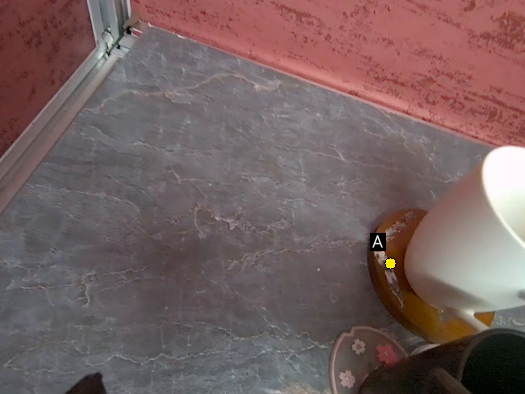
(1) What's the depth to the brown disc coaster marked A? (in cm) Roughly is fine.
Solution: 26
